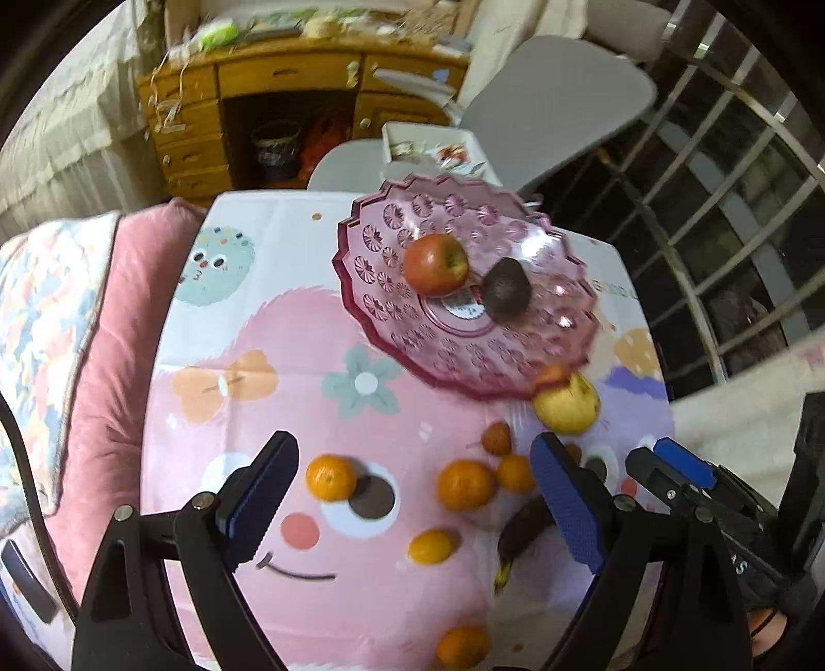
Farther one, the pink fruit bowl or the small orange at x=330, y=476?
pink fruit bowl
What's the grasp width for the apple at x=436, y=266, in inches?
2.6
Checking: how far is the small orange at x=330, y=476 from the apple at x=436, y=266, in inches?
8.2
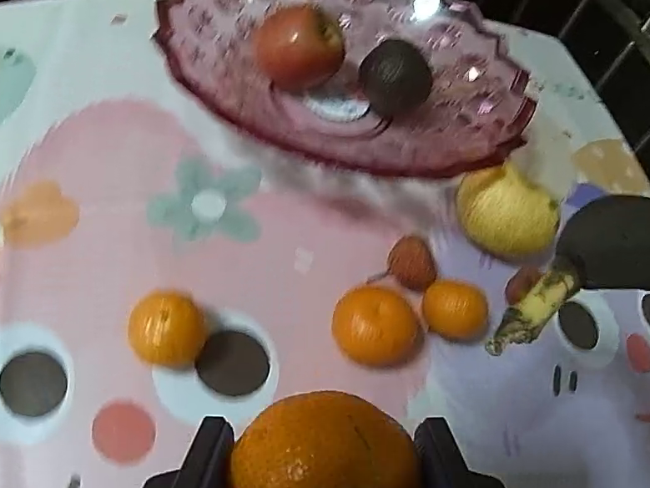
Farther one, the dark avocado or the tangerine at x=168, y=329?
dark avocado
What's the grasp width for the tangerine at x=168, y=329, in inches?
1.6
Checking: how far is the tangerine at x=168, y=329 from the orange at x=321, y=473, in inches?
6.6
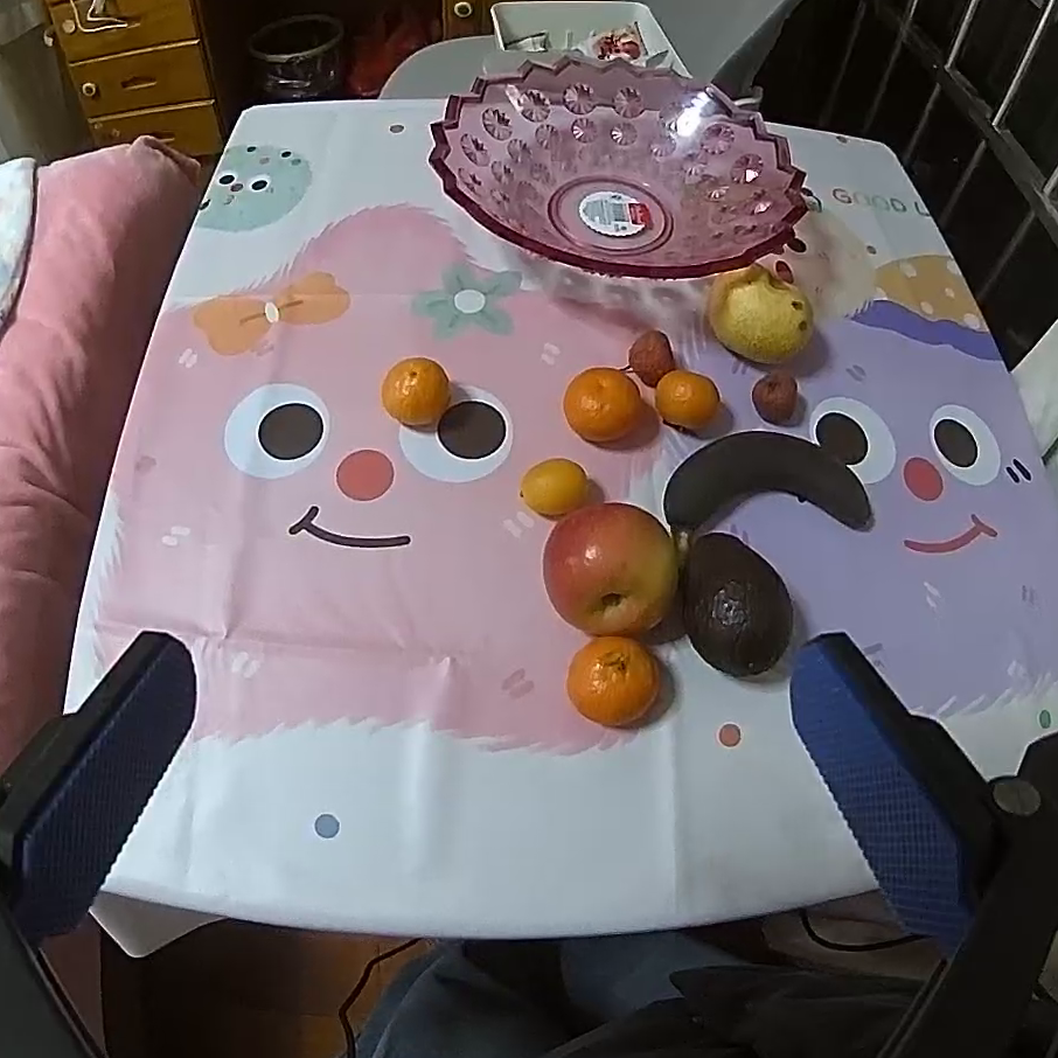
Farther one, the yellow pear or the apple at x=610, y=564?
yellow pear
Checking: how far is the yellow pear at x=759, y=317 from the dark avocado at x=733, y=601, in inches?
7.4
